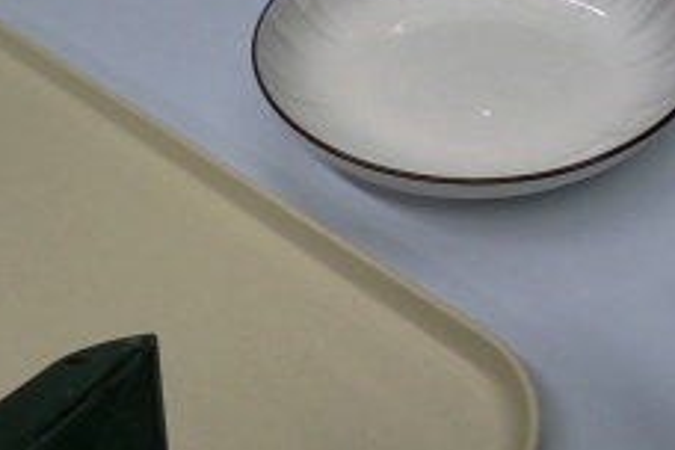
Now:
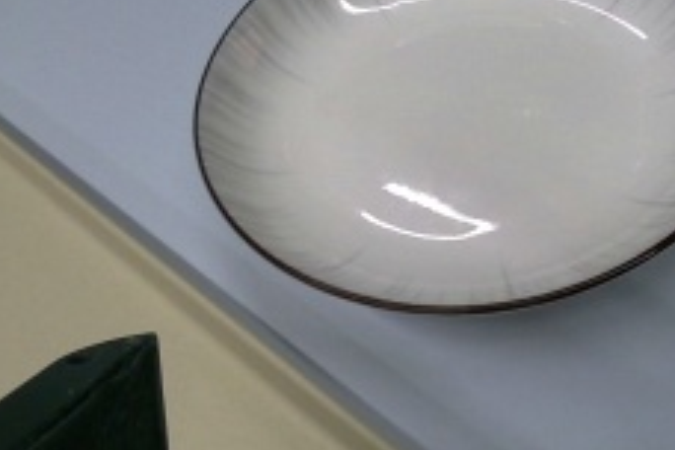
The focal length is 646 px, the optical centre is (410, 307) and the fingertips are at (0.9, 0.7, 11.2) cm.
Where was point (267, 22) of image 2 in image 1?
out of view
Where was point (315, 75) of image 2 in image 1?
[342, 38]
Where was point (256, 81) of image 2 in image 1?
[296, 34]
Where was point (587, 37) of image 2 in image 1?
[564, 26]
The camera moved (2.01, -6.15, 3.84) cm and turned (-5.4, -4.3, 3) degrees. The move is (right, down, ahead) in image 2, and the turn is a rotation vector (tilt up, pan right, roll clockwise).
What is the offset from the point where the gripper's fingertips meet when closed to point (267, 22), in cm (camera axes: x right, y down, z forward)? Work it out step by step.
Same point in image 1: out of view, so can't triangulate
Depth by eye ≈ 23.7 cm
Right of the camera = (x - centre x) * depth / focal length = (267 - 410) * 23.7 / 646 = -5.2 cm
Down from the camera = (y - centre y) * depth / focal length = (22 - 307) * 23.7 / 646 = -10.5 cm
Offset = (right, down, depth) - fingertips = (-5.2, -10.5, 23.7) - (0.9, 0.7, 11.2) = (-6.1, -11.2, 12.5) cm
If I closed now, would that point be between the fingertips? no
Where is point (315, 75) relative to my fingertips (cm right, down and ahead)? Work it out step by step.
Same point in image 1: (342, 38)
Lens distortion: small
Corrected for the turn = (342, 38) rotated by (5.4, 4.3, -3) degrees = (373, -32)
Disparity in y = -32 - 75 = -107 px
Pixels from centre = -32 - 307 = -339 px
Depth = (focal length * move down - pixels from centre * move ahead) / disparity = (646 * (-6.15) - (-339) * 3.84) / (-107) = (-3972.9 - (-1301.76)) / (-107) = -2671.14 / (-107) = 25.0 cm
Right of the camera = (x - centre x) * depth / focal length = (315 - 410) * 25.0 / 646 = -3.7 cm
Down from the camera = (y - centre y) * depth / focal length = (75 - 307) * 25.0 / 646 = -9.0 cm
Offset = (right, down, depth) - fingertips = (-3.7, -9.0, 25.0) - (0.9, 0.7, 11.2) = (-4.6, -9.7, 13.8) cm
If I closed now, would that point be between the fingertips? no
